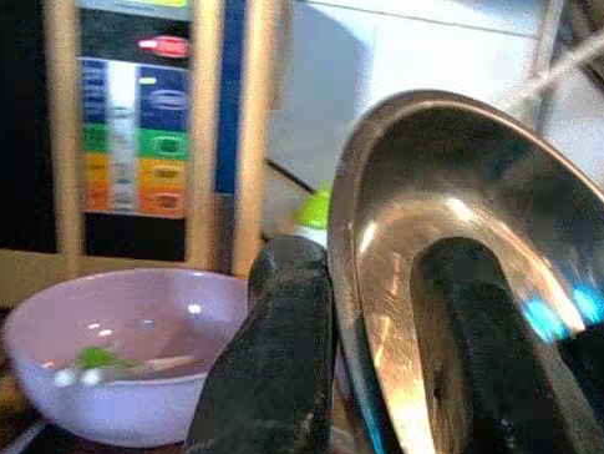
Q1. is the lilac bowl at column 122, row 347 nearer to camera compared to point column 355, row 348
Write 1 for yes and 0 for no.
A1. 0

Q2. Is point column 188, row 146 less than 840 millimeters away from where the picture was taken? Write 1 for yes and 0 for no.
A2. 1

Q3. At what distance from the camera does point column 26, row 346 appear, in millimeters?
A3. Approximately 253 millimeters.

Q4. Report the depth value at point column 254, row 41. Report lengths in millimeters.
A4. About 325 millimeters.

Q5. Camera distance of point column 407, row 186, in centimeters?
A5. Its depth is about 16.4 centimeters.

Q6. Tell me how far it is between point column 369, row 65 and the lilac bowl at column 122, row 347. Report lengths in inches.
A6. Looks like 13.6 inches.

